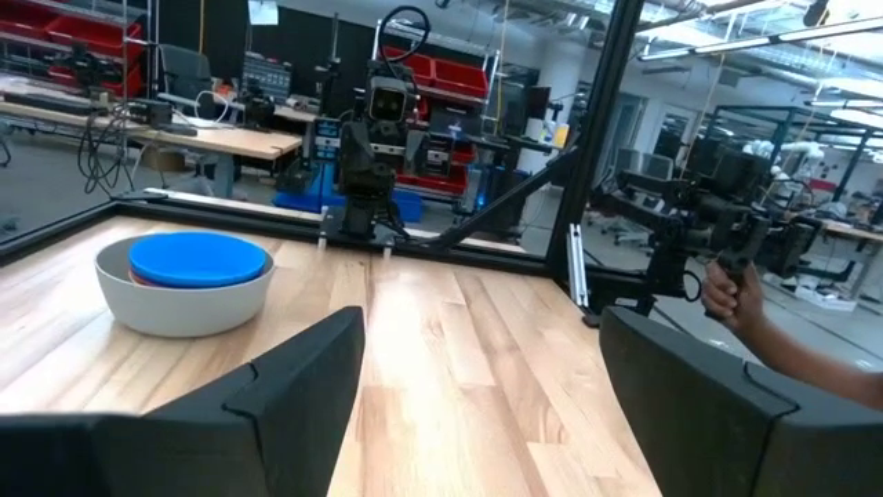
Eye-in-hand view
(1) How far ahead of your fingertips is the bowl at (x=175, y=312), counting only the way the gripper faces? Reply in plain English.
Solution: The fingertips would come level with the bowl at (x=175, y=312) after a forward move of 0.257 metres.
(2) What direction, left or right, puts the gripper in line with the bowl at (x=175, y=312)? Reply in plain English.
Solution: In the photo, the bowl at (x=175, y=312) is found to the left of the gripper.
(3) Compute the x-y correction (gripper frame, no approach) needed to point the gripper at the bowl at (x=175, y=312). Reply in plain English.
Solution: To center the bowl at (x=175, y=312) on the tool axis, the gripper moves 0.252 metres left and 0.130 metres down.
